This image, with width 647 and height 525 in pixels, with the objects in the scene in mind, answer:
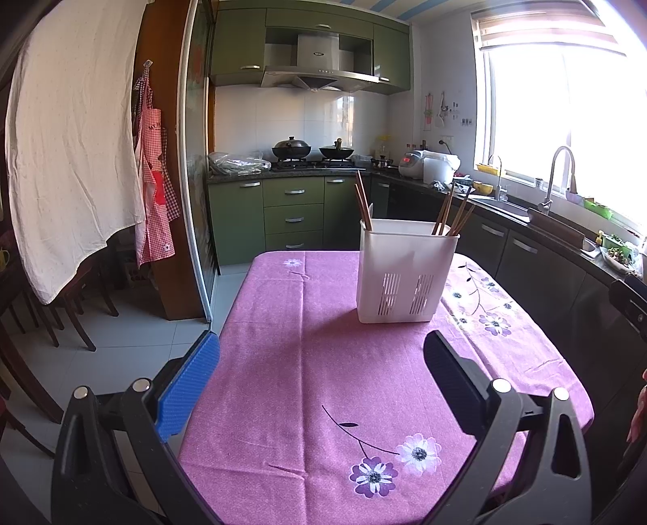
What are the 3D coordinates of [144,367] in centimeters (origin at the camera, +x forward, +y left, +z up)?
(101.9, 96.0, -56.1)

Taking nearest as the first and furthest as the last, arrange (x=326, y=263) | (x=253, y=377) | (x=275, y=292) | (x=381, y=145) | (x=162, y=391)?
(x=162, y=391), (x=253, y=377), (x=275, y=292), (x=326, y=263), (x=381, y=145)

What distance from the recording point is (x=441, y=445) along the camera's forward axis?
19.5 centimetres

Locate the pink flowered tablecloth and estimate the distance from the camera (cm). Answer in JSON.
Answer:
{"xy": [307, 364], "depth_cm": 31.6}

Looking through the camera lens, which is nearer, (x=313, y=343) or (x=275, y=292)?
(x=313, y=343)

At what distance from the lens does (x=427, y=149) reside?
1.866m

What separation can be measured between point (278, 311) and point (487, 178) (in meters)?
1.715

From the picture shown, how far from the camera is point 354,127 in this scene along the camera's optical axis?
2212 mm

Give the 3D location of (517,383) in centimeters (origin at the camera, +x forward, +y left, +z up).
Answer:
(24.7, -28.8, -17.5)

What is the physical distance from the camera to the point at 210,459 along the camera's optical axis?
0.179 metres

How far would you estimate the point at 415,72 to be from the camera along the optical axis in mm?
1658

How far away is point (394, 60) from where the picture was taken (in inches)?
63.49

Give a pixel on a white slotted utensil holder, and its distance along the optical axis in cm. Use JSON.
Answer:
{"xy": [404, 271], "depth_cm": 34.3}

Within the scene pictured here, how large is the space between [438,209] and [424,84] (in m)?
1.437

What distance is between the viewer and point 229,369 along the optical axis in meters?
0.299

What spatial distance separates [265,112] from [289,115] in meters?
0.223

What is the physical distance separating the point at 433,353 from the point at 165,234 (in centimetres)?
127.4

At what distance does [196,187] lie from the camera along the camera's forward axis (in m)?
1.362

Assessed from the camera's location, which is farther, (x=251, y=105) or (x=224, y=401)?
(x=251, y=105)
